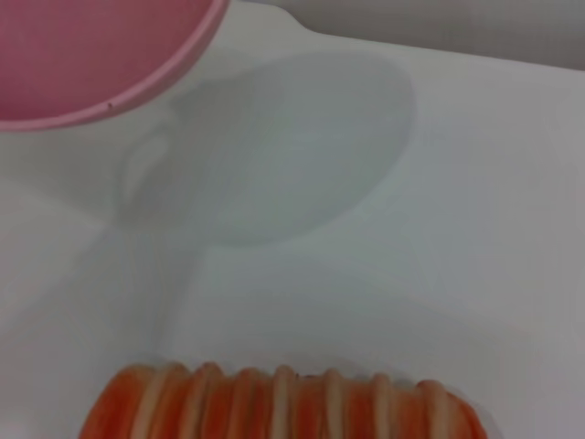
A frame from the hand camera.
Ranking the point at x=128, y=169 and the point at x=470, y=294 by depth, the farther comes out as the point at x=128, y=169.
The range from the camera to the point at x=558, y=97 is 31 centimetres.
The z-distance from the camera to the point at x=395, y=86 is 34 centimetres.
